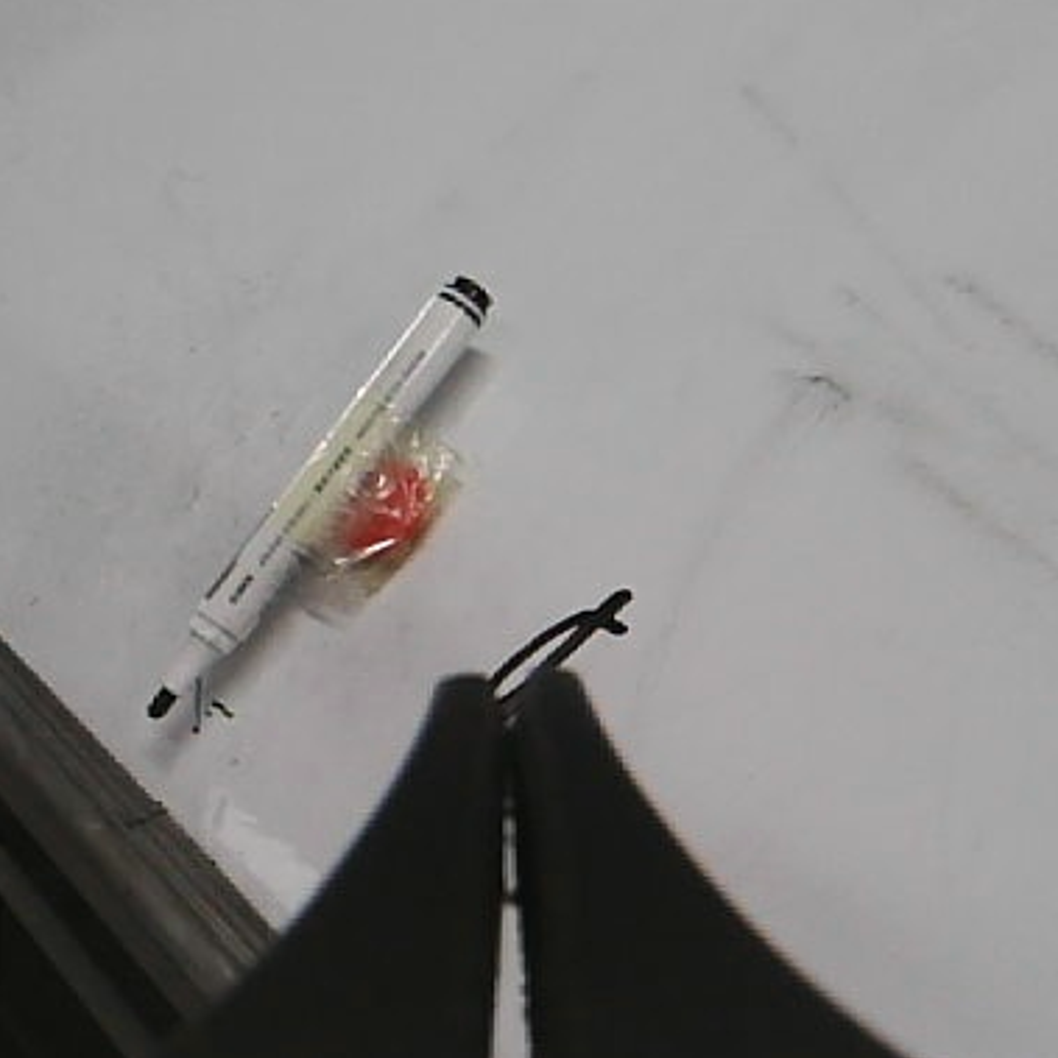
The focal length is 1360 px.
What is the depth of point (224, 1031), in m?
0.066
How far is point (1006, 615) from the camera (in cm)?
29.1
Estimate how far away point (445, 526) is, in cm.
36.2
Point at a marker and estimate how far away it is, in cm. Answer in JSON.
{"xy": [442, 328], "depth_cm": 40.2}
